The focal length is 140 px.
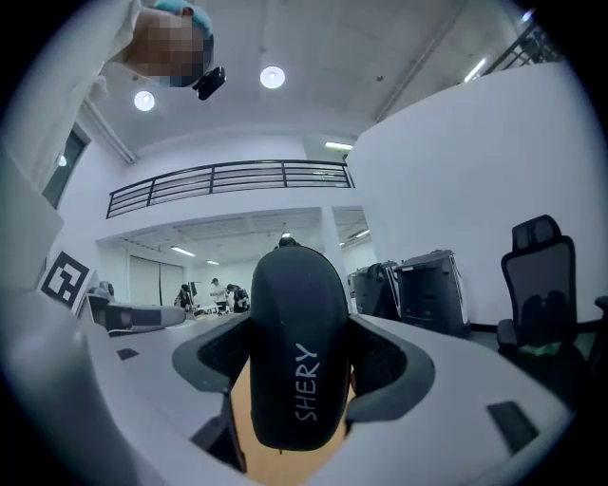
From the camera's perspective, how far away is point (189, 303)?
252.0 cm

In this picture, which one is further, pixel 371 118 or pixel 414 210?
pixel 371 118

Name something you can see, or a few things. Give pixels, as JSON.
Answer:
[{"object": "black glasses case", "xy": [296, 350]}]

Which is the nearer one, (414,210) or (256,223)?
(414,210)

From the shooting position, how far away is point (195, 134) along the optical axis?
7.897ft

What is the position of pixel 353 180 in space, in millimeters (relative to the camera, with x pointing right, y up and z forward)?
(1091, 1367, 2932)

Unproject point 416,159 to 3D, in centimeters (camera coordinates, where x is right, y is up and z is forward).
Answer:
(152.4, 112.7, 149.7)

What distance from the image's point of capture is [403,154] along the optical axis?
5.481 ft

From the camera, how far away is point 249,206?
7.444 ft

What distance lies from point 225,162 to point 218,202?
1.03m

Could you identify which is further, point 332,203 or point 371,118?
point 371,118

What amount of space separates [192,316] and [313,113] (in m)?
6.08

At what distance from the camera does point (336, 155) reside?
193.28 inches

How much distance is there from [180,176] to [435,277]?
13.676 feet

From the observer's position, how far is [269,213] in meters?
2.41

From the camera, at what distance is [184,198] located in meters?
2.02

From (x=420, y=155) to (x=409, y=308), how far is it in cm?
190.8

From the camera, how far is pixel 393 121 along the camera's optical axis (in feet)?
5.38
